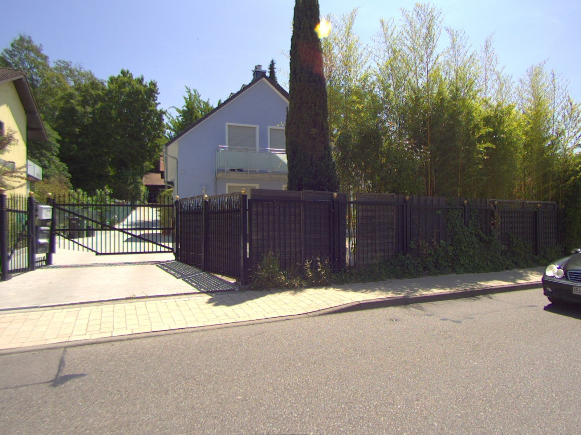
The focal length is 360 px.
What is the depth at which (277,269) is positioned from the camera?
7.42 metres

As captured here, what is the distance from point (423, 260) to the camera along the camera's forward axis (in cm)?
932

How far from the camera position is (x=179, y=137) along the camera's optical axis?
53.9 feet

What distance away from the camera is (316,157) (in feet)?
28.7

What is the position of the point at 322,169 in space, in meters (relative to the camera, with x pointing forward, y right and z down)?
(8.58, 0.77, -1.11)

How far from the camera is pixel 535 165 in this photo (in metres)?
12.1

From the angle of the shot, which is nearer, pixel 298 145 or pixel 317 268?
pixel 317 268

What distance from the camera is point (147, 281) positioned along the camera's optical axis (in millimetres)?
7368

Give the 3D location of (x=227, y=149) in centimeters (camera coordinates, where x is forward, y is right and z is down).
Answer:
(1592, -283, -290)

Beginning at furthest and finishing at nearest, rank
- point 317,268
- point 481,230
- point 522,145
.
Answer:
point 522,145
point 481,230
point 317,268

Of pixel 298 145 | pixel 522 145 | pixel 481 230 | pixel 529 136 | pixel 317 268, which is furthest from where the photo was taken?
pixel 522 145

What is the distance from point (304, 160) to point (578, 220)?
33.1 feet

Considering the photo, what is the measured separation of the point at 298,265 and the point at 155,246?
21.5 feet

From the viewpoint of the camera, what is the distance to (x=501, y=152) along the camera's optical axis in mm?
10984

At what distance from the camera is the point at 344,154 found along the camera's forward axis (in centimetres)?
947

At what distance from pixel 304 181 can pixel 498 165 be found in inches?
236

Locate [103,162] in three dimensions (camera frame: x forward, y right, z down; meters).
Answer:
(46.61, -24.40, -6.94)

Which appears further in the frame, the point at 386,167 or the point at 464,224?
the point at 464,224

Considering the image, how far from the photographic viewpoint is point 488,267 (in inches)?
394

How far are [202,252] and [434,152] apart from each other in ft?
22.4

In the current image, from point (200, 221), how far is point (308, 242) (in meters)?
2.78

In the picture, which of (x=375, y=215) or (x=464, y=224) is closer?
(x=375, y=215)

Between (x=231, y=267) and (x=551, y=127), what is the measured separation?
11.2 meters
